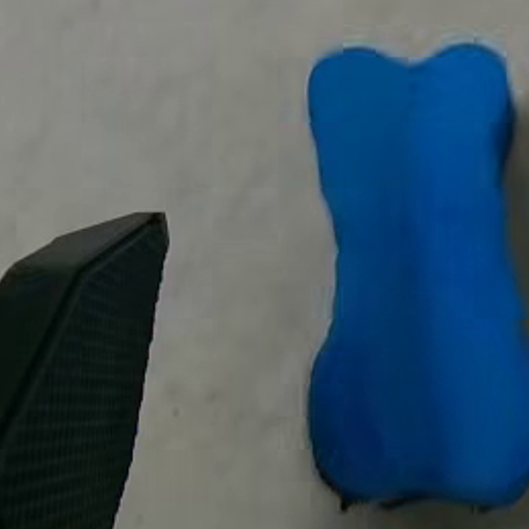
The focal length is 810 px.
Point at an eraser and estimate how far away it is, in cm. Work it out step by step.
Pixel: (421, 278)
Edge pixels: (427, 56), (430, 499)
Apparent size = sqrt((430 - 427)**2 + (499 - 56)**2) = 443 px
Physical size ~ 7.1 cm
Depth = focal length * physical size / apparent size = 810 * 7.1 / 443 = 13.0 cm
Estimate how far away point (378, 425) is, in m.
0.112
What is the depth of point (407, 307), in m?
0.119
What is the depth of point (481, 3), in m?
0.165
